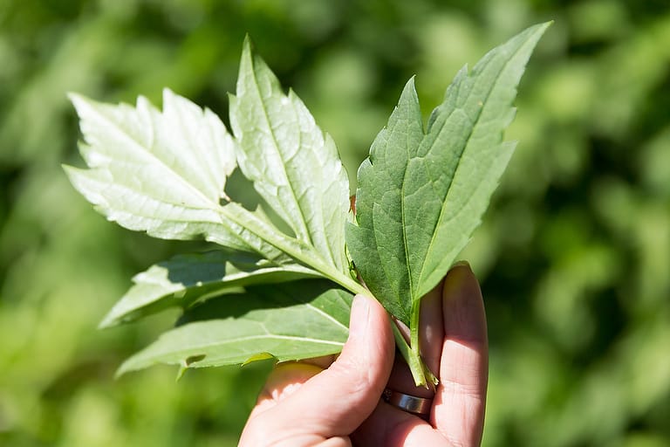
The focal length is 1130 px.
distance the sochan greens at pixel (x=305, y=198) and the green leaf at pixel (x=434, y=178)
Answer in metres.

Roughly 0.060 metres.

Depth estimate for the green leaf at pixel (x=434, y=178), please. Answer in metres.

Roughly 0.383 metres.

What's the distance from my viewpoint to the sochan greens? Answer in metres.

Roughly 0.422 metres.

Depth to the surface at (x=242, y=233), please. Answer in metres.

Roughly 0.429 metres.

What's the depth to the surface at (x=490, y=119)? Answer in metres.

Roughly 0.367 metres.

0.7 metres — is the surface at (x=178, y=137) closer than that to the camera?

Yes.

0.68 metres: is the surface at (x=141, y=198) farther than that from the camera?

No.

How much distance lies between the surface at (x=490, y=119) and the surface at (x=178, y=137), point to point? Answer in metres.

Roughly 0.132 metres.

